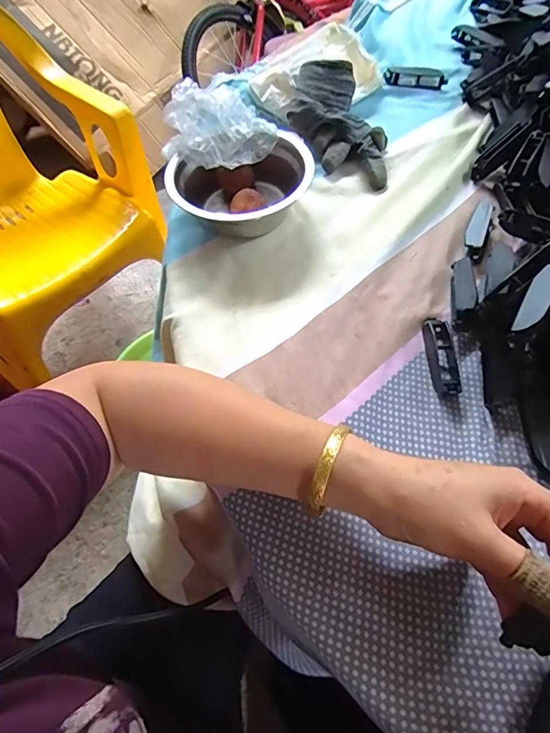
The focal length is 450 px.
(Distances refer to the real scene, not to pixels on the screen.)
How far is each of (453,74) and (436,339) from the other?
1.396ft

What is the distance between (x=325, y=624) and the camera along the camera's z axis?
0.272 metres

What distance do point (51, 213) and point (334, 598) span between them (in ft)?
4.079

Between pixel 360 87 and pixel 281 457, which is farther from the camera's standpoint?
pixel 360 87

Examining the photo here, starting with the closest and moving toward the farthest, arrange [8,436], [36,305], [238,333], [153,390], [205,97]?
[8,436]
[153,390]
[238,333]
[205,97]
[36,305]

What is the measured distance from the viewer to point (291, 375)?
35.3cm

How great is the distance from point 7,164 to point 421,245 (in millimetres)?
1229

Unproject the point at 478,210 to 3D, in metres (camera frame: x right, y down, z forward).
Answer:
(0.194, -0.149, 0.430)

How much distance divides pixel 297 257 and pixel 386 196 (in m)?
0.125

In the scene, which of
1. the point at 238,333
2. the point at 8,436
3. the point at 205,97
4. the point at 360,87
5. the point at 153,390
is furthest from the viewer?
the point at 360,87

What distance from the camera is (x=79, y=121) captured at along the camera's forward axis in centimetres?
118.8

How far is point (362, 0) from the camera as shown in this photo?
0.638 m

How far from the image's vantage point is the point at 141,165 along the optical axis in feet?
3.524

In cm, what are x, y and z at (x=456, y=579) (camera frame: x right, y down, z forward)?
(11.1, 13.0, 27.5)

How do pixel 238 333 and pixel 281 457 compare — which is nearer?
pixel 281 457

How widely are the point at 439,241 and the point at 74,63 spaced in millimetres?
1929

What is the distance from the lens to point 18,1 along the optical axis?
66.85 inches

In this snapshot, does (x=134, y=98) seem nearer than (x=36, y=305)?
No

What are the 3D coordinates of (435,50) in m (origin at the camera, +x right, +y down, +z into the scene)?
(0.218, -0.428, 0.611)

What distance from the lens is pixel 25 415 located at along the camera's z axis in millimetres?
267

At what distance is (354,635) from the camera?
10.54 inches

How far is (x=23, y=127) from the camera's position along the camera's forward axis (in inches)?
81.61

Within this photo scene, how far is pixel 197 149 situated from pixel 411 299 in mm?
249
